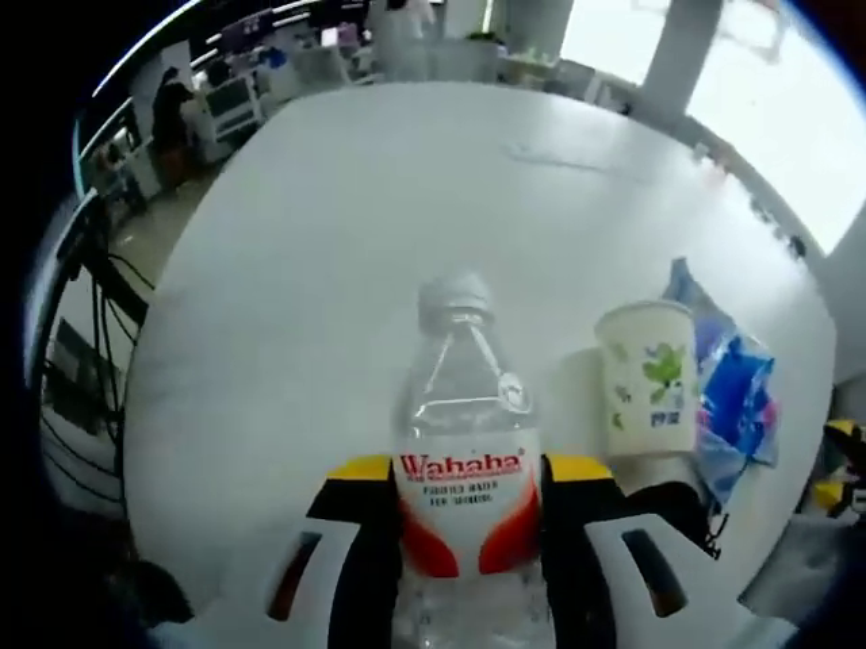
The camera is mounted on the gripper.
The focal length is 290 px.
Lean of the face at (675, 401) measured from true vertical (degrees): 78 degrees
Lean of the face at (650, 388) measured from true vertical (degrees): 59 degrees
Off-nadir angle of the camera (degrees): 31 degrees
